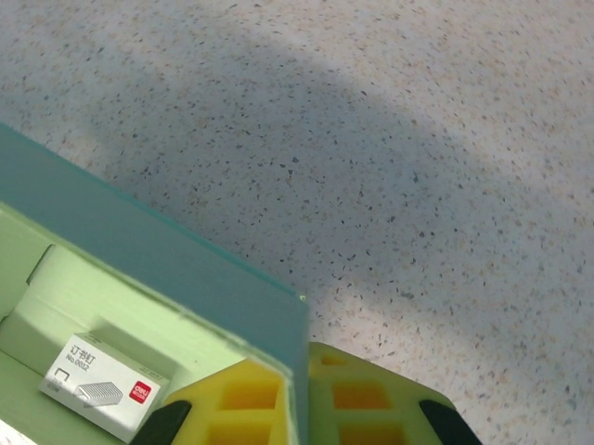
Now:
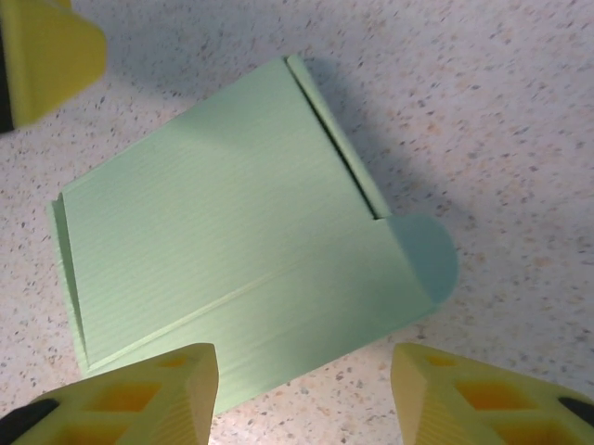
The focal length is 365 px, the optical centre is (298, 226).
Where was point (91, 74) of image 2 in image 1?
out of view
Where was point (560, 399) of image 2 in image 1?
on the gripper
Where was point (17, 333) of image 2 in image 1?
out of view
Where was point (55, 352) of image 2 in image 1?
out of view
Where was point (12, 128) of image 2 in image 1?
moved
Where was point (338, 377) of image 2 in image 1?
out of view
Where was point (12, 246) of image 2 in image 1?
out of view
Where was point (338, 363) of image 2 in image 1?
out of view
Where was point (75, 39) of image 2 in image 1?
out of view
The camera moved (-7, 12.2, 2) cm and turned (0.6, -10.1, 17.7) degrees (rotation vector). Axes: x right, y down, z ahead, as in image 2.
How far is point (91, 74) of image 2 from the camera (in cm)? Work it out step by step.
In image 1: out of view, so can't triangulate
Depth by eye ≈ 11.5 cm
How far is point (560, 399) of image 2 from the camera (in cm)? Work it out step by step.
In image 1: it moves with the camera, so can't triangulate
Depth by eye ≈ 6.3 cm
